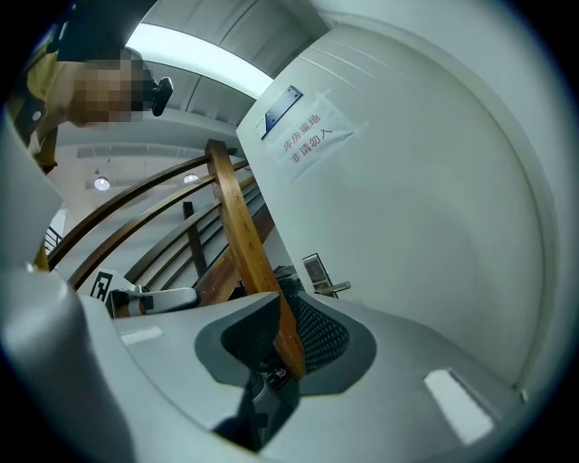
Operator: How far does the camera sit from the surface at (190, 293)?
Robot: approximately 15.5 centimeters
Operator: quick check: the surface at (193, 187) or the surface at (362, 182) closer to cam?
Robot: the surface at (362, 182)
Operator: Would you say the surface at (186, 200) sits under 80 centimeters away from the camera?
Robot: no
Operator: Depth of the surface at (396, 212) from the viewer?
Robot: approximately 33.0 centimeters
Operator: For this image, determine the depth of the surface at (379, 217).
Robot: approximately 36.1 centimeters
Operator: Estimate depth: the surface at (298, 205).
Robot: approximately 53.1 centimeters
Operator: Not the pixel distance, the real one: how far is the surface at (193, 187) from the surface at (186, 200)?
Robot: approximately 161.2 centimeters
